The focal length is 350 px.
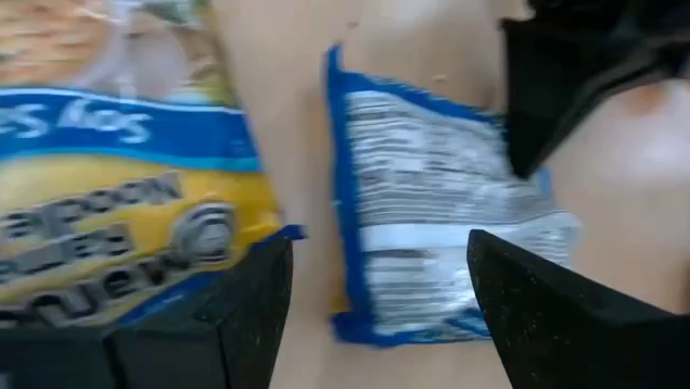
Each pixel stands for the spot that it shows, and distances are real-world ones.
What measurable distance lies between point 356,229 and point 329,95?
60 millimetres

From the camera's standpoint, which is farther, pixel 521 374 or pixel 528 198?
pixel 528 198

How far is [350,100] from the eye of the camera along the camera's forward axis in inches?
6.11

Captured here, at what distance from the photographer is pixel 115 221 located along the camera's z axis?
89 mm

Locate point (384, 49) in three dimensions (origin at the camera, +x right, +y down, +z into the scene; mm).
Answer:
(20, -73, 176)

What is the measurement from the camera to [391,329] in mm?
145

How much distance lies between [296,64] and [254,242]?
0.08 m

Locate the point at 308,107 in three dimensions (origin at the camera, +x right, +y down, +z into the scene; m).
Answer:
(-0.016, -0.038, 0.154)

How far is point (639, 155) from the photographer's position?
0.25m

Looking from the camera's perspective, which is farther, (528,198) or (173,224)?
(528,198)

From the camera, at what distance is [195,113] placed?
0.338 feet

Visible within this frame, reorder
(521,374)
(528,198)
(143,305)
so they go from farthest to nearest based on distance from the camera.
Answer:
(528,198) → (143,305) → (521,374)

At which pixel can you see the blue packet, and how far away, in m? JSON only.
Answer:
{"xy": [443, 217], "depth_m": 0.161}

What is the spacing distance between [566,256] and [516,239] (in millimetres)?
39

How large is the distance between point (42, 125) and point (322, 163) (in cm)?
9.3

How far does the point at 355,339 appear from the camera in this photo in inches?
5.58

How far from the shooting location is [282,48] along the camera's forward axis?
154mm

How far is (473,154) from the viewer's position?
0.18 metres
